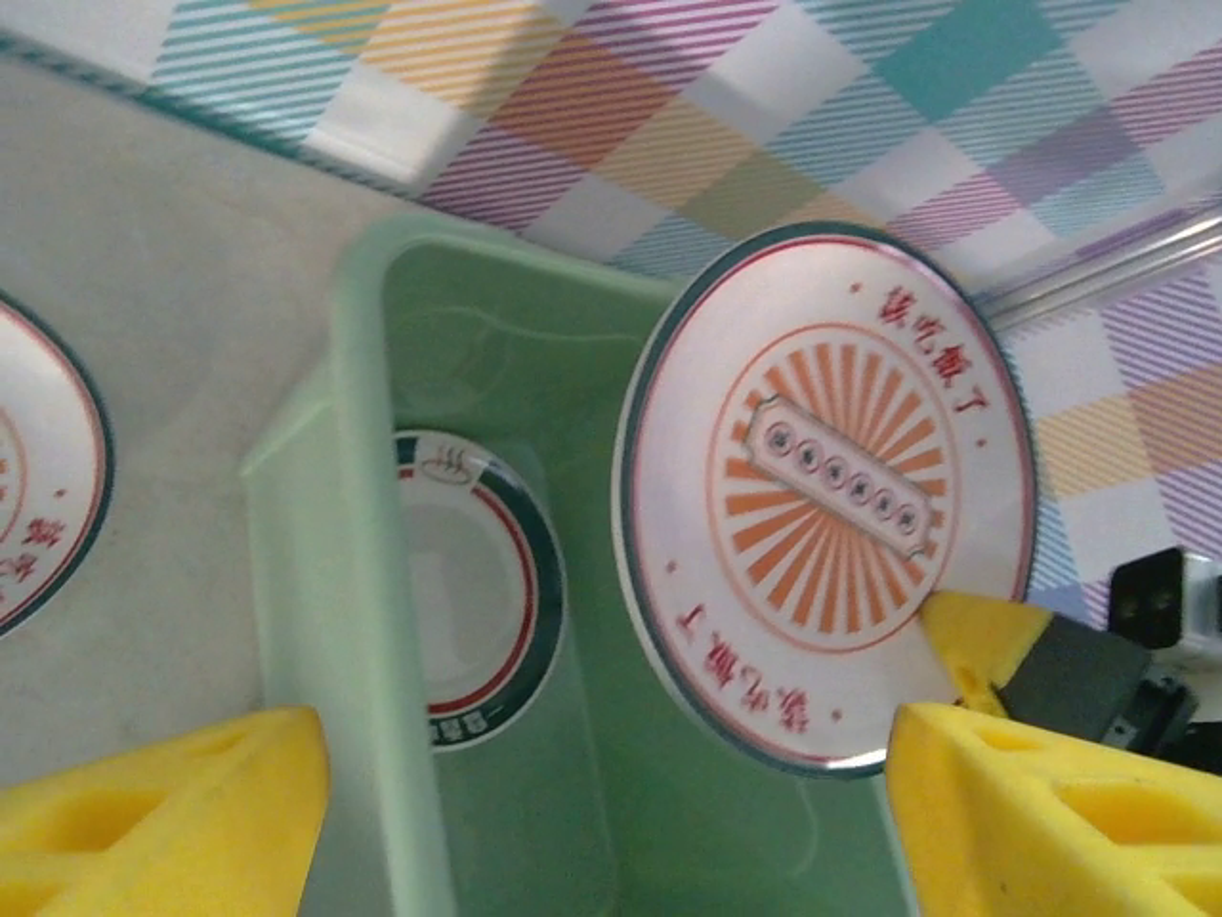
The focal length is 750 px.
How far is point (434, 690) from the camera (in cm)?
41.5
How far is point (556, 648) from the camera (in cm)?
47.0
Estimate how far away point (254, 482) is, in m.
0.378
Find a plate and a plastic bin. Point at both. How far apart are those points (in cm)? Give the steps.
Plate: pixel (825, 467), depth ≈ 25.4 cm
Plastic bin: pixel (604, 807), depth ≈ 48.2 cm
Gap across the image ≈ 23.3 cm
Depth gap = 48.2 - 25.4 = 22.8 cm
Distance = sqrt(gap across the image^2 + depth gap^2) = sqrt(23.3^2 + 22.8^2) = 32.6 cm
